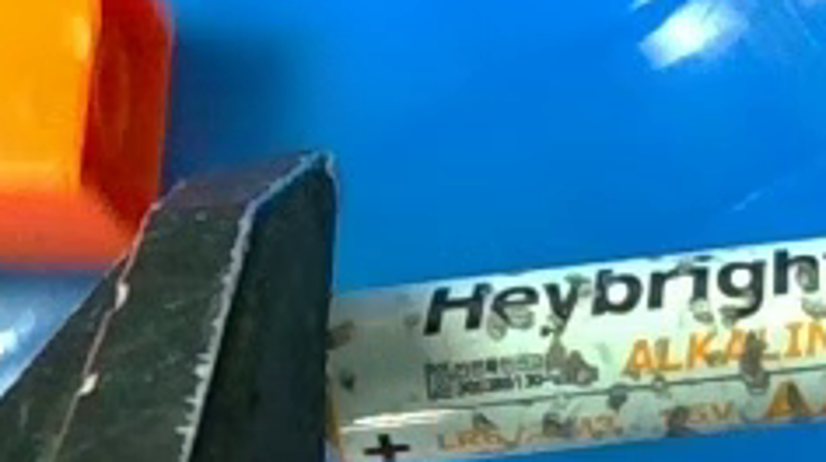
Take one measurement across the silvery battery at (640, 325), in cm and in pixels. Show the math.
True span ≈ 1.3 cm
Opposite edges: (634, 262), (653, 439)
Apparent span = √((653 - 634)² + (439 - 262)²) = 178 px
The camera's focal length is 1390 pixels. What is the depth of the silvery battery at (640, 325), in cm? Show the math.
Distance from the camera = focal length · true span / apparent span = 1390 · 1.3 / 178 = 10.2 cm
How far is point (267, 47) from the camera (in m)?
0.163
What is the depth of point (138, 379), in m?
0.069
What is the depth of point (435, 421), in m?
0.103
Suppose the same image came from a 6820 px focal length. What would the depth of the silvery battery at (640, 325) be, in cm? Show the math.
Distance from the camera = focal length · true span / apparent span = 6820 · 1.3 / 178 = 49.8 cm
